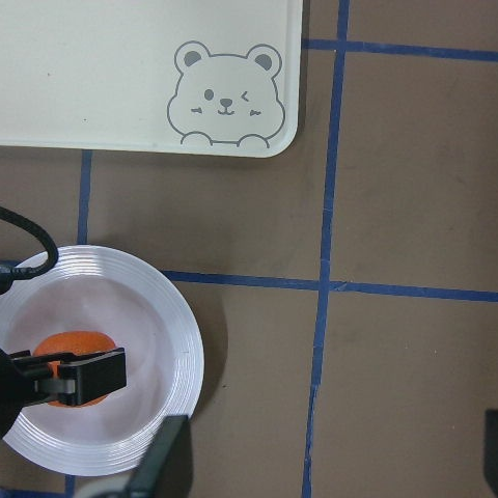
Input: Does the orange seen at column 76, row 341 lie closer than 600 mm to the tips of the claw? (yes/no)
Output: Yes.
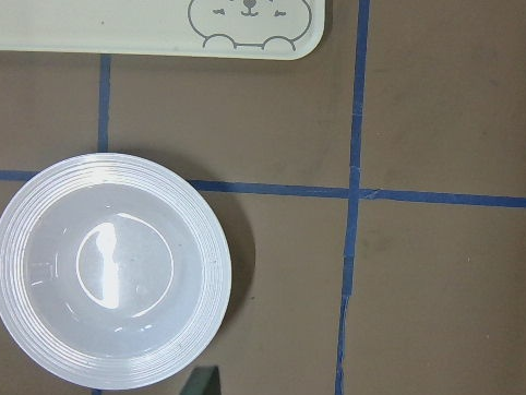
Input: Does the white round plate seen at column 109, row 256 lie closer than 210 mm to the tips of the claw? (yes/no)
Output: No.
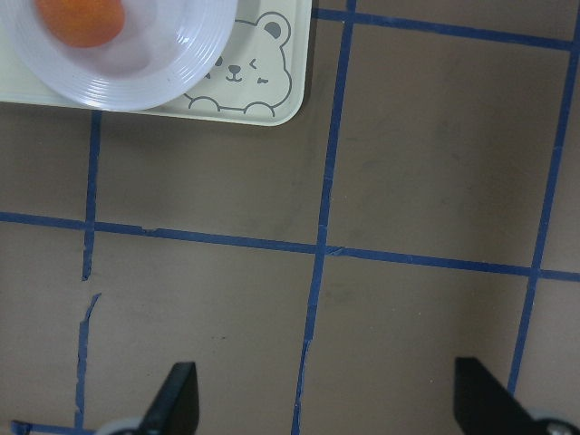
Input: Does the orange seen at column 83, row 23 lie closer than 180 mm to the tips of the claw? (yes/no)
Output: No.
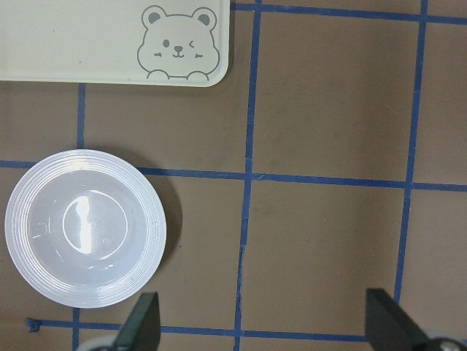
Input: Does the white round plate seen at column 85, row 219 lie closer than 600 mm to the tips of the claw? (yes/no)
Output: Yes.
